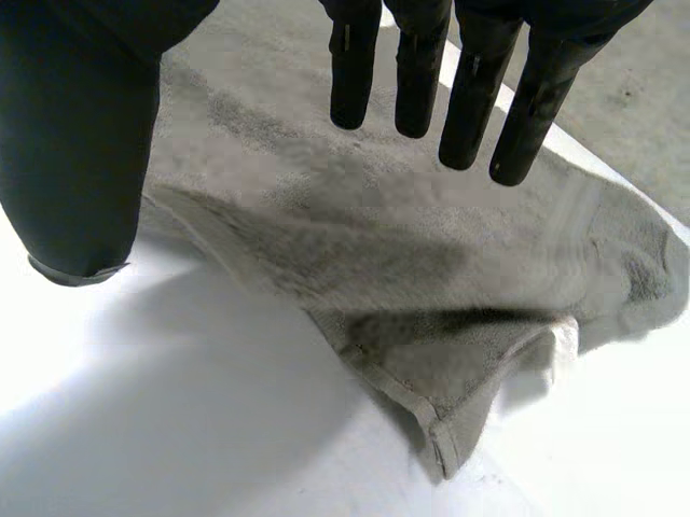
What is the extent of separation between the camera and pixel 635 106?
1.758ft

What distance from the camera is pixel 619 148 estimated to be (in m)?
0.561

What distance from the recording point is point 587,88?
1.841 feet

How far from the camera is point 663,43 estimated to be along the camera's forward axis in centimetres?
50.1

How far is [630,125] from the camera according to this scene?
54.5 centimetres

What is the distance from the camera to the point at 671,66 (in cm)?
50.3

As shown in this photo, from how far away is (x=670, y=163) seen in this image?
1.750ft

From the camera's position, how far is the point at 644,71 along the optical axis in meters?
0.519

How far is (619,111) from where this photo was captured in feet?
1.797

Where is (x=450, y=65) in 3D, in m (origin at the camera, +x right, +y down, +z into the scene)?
(0.142, -0.249, 0.553)
